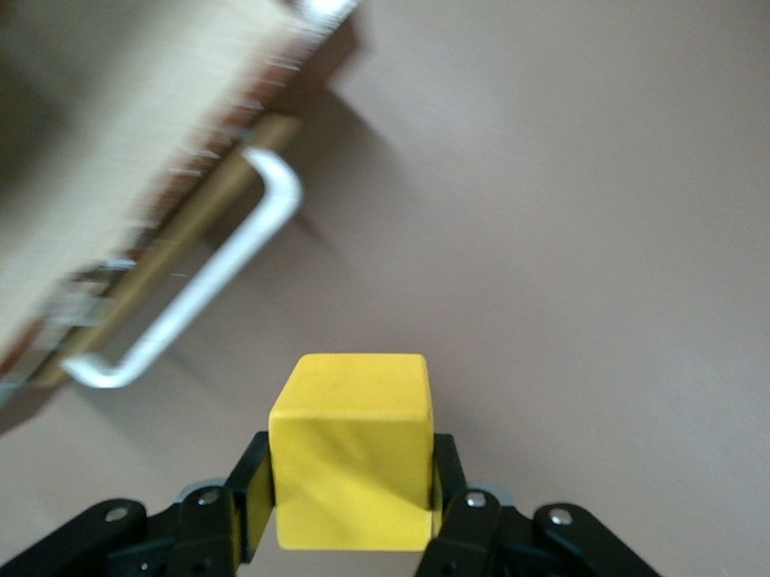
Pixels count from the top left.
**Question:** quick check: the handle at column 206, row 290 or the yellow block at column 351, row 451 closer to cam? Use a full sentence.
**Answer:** When the handle at column 206, row 290 and the yellow block at column 351, row 451 are compared by distance to the camera, the closer is the yellow block.

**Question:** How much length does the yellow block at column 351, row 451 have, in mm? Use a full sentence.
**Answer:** A ruler laid along the yellow block at column 351, row 451 would read about 69 mm.

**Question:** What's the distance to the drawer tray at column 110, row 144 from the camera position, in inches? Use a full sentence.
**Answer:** The estimated depth of the drawer tray at column 110, row 144 from the camera is 10.8 in.

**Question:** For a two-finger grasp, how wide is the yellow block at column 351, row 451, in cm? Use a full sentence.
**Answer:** The yellow block at column 351, row 451 has a width of 4.9 cm.

